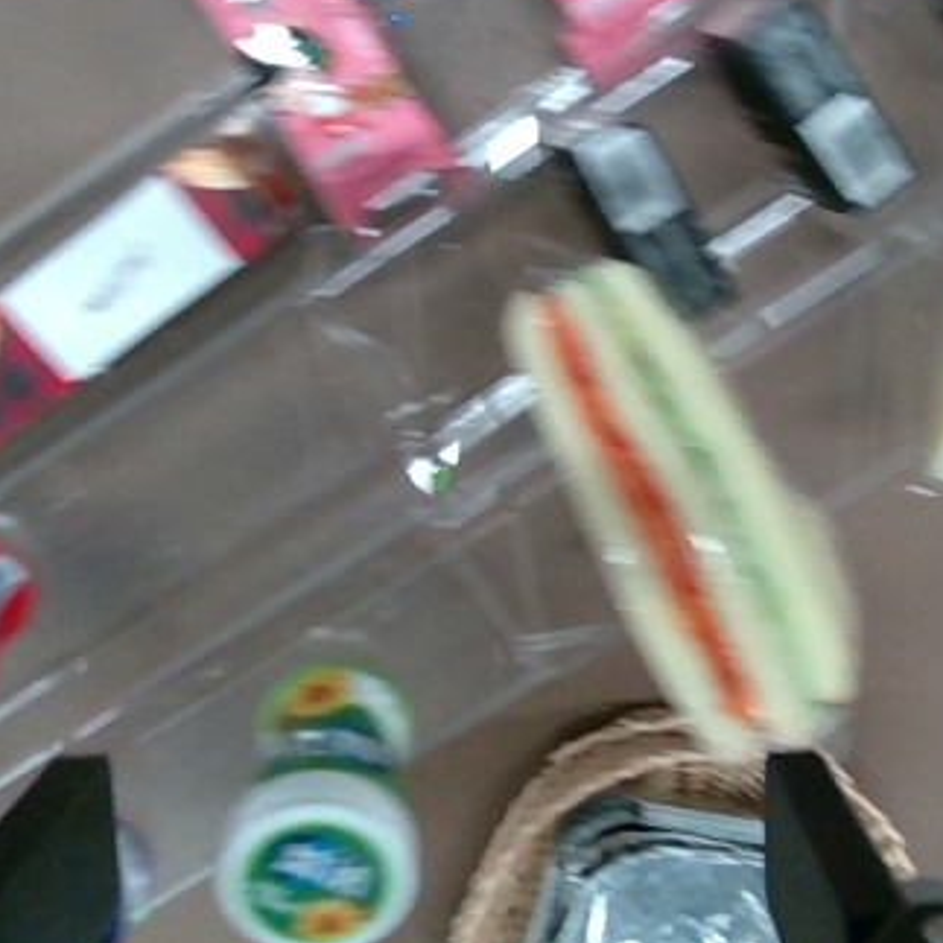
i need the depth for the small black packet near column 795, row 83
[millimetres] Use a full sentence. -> Seen from the camera, the small black packet near column 795, row 83 lies at a depth of 358 mm.
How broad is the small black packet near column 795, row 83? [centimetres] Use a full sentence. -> To fit around the small black packet near column 795, row 83, the fingers should spread 3.4 cm.
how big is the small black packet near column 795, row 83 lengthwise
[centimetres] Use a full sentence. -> A ruler laid along the small black packet near column 795, row 83 would read about 7.6 cm.
